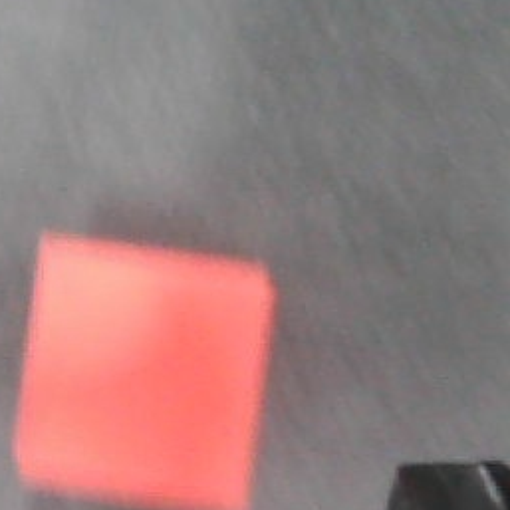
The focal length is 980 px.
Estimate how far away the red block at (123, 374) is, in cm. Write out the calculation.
True span ≈ 3.5 cm
Edges: (26, 362), (262, 393)
Span in pixels = sqrt((262 - 26)^2 + (393 - 362)^2) = 238 px
Distance from the camera = focal length * true span / span in pixels = 980 * 3.5 / 238 = 14.4 cm
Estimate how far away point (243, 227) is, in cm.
17.7
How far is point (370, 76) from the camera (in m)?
0.175
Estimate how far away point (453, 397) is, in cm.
17.4
